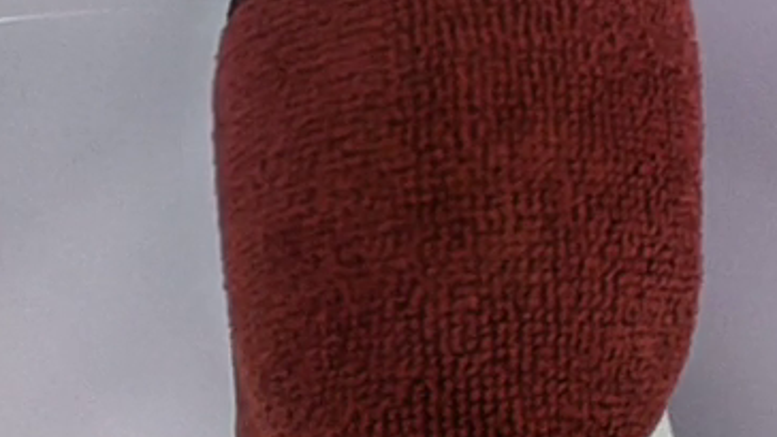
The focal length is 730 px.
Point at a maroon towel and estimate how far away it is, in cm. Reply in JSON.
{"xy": [460, 75], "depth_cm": 6.6}
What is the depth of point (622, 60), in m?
0.071
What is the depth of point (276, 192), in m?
0.069
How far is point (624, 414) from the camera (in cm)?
6.5
